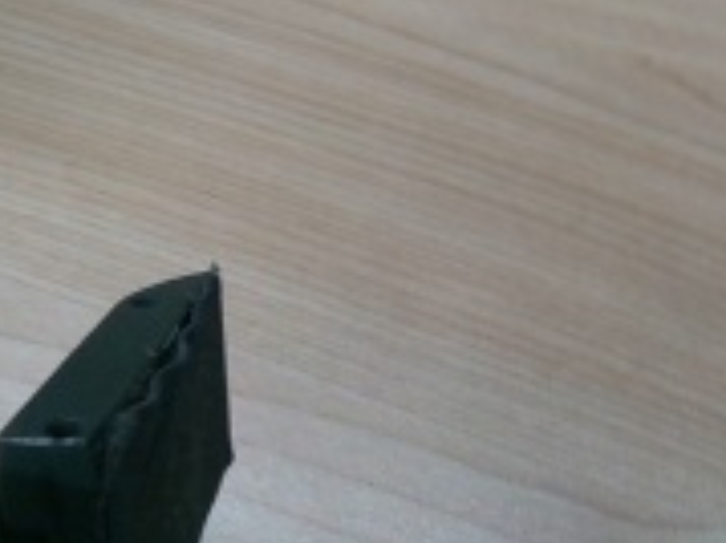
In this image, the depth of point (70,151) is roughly 184 mm.
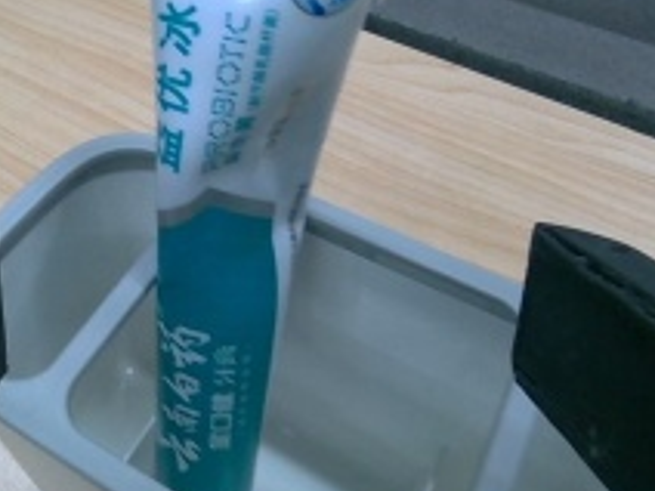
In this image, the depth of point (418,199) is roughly 315 mm.
